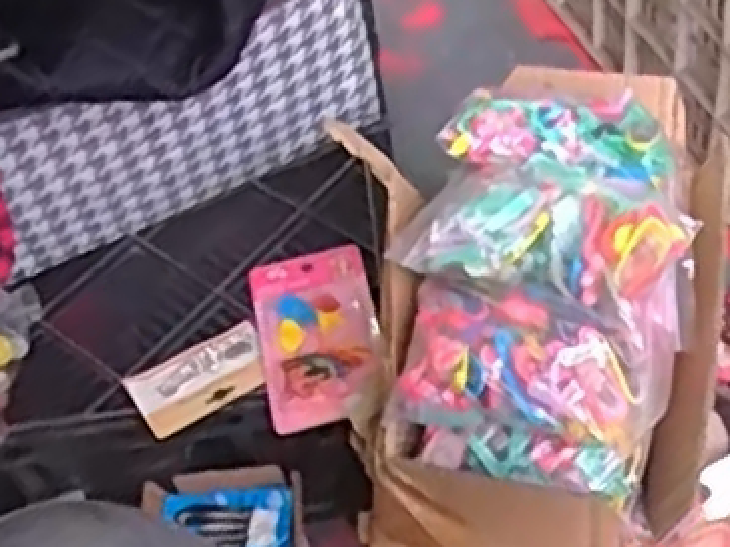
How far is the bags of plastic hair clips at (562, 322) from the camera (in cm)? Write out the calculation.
Edges: (546, 91), (546, 486)
True size ~ 23.4 cm
Size in the image = 486 - 91 = 395 px
Focal length ~ 1140 px
Depth = focal length * true size / size in the image = 1140 * 23.4 / 395 = 67.5 cm
